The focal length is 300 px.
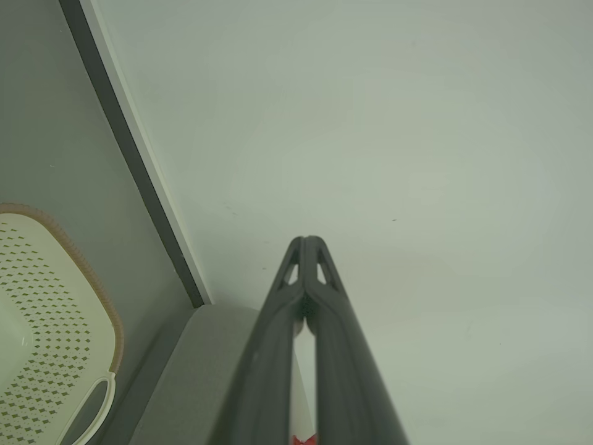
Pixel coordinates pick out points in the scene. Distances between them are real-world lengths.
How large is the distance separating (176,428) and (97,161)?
0.545 metres

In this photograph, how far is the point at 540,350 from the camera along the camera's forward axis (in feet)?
2.675

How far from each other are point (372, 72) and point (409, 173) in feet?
0.697

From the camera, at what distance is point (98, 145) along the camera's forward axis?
0.619m

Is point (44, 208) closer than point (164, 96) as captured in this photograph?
Yes

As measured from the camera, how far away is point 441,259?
72.3 centimetres

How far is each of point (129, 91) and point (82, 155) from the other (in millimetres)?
156

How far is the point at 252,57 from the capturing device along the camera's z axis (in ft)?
1.802

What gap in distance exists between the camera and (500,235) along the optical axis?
0.668 metres

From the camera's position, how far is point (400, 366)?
95.0cm

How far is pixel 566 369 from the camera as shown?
82.7 cm

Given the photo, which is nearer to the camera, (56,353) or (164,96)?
(56,353)

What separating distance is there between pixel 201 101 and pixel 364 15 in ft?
1.088

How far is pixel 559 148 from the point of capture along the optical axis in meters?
0.555

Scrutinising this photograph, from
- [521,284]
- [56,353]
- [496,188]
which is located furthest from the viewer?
[521,284]

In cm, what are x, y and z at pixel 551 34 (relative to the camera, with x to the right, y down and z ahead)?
(42.1, -31.1, 46.9)

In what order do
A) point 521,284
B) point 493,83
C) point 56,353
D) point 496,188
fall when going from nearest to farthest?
point 56,353 < point 493,83 < point 496,188 < point 521,284

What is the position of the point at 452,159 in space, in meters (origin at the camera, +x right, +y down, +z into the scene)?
(0.316, -0.128, 0.599)

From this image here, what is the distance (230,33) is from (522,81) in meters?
0.523

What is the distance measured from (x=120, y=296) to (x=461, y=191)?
2.565 feet

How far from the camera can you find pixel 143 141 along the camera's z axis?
64.1cm

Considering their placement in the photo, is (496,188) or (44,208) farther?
(496,188)

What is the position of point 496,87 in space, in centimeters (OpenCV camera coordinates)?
(35.8, -24.2, 52.2)
